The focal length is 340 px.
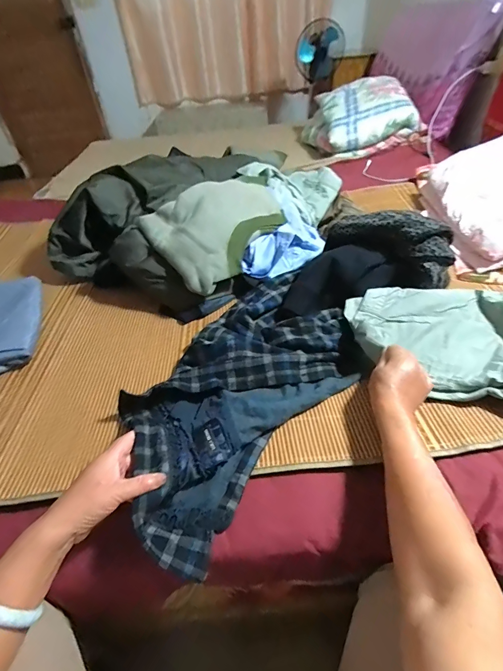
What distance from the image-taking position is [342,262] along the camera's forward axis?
2.228 ft

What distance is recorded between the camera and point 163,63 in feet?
7.125

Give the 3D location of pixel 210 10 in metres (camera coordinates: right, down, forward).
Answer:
(-0.244, -1.942, 2.017)

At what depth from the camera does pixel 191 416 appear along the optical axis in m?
0.530

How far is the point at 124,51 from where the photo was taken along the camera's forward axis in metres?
2.162

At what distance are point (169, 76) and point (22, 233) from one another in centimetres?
180.3

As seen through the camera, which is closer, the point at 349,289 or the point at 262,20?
the point at 349,289

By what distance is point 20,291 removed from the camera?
2.617 ft

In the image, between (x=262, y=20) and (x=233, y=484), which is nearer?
(x=233, y=484)

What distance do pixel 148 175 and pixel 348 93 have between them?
3.578 feet

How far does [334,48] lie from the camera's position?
1752 millimetres

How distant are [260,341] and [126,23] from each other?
245.7 cm

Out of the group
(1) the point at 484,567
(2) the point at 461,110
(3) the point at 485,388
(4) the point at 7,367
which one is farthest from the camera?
(2) the point at 461,110

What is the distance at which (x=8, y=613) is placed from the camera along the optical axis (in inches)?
12.30

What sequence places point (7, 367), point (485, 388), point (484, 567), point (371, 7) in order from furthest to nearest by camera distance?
point (371, 7), point (7, 367), point (485, 388), point (484, 567)

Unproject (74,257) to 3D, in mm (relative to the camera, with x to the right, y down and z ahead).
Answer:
(-437, -191, 831)

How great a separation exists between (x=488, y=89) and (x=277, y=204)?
1.054m

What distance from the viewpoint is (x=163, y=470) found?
0.431 meters

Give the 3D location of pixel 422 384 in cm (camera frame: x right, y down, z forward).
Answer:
(25.4, 7.2, 49.9)

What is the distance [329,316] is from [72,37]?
2557 mm

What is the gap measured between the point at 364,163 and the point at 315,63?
86.9 cm

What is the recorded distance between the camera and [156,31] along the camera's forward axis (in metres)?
2.052

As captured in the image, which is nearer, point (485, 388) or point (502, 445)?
point (502, 445)
